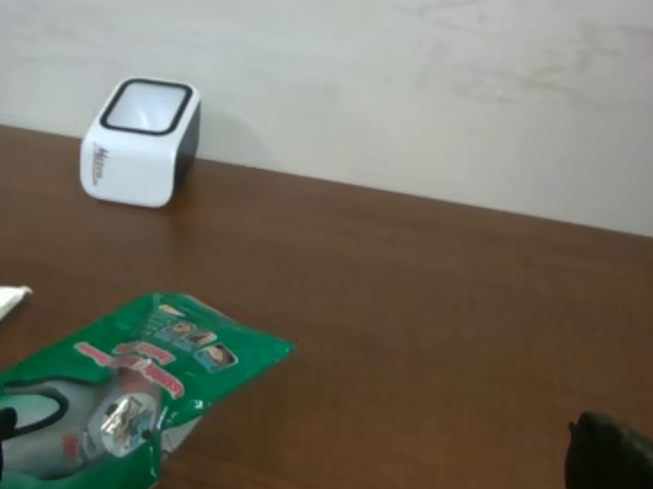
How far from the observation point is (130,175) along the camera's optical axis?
20.41 inches

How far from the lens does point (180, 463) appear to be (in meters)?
0.296

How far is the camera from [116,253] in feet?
1.508

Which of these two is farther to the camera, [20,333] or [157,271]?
[157,271]

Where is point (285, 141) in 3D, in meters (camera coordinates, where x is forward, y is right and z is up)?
(0.629, -0.046, 0.113)

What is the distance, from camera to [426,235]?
0.562m

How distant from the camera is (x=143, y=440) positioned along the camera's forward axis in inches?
10.46

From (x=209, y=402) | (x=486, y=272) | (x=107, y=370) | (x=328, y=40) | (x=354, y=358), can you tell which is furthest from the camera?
(x=328, y=40)

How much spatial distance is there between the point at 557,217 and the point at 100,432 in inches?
20.27

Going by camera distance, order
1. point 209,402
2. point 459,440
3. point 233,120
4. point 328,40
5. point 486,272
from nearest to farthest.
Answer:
point 209,402 → point 459,440 → point 486,272 → point 328,40 → point 233,120

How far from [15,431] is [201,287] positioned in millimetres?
180

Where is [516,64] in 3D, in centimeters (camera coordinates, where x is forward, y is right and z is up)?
(55.8, 17.8, 17.0)

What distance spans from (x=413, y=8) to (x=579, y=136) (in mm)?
204

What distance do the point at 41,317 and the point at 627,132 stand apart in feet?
1.777

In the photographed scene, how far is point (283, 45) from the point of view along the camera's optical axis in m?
0.580

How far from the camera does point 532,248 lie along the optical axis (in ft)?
1.873

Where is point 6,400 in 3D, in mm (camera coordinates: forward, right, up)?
(296, -173, -85)

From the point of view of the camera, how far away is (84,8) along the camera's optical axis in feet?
1.930

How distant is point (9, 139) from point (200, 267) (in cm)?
34.4

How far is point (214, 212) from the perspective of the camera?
54.3cm

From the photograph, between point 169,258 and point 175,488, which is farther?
point 169,258

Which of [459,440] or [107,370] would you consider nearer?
[107,370]

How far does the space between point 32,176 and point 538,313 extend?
19.15 inches
